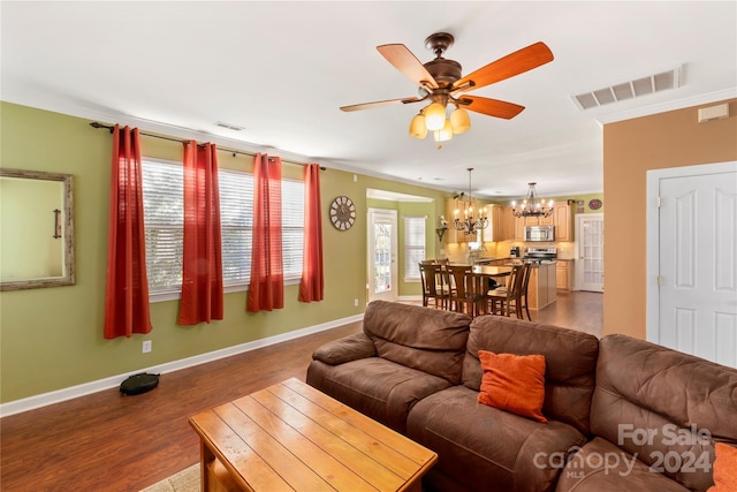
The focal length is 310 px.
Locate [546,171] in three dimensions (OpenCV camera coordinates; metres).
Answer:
(3.36, -1.41, 5.90)

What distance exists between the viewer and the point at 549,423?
1.70 m

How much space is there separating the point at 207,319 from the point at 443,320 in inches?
109

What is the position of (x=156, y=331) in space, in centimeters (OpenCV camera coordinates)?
(-234, 94, 344)

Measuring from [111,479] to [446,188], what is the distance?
7446mm

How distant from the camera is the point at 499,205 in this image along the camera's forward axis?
9648 millimetres

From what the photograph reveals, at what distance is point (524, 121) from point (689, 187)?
1570mm

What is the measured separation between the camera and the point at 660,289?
2.99 meters

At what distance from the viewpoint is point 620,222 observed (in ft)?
10.5

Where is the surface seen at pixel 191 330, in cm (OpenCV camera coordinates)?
(-210, 100, 371)

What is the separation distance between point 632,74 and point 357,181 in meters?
3.92

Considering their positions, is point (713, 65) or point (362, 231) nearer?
point (713, 65)

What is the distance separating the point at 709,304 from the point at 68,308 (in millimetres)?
5844

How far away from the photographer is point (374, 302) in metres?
3.07

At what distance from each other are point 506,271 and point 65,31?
5132mm

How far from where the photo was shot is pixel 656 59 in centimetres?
222

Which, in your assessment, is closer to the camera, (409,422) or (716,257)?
(409,422)

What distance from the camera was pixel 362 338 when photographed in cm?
288

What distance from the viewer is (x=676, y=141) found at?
2.91 meters

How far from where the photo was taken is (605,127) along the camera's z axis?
10.8 feet

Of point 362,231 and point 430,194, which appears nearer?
point 362,231

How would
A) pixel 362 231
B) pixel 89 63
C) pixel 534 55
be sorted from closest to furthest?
pixel 534 55, pixel 89 63, pixel 362 231

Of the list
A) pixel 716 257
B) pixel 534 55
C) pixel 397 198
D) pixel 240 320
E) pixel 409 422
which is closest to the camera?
pixel 534 55
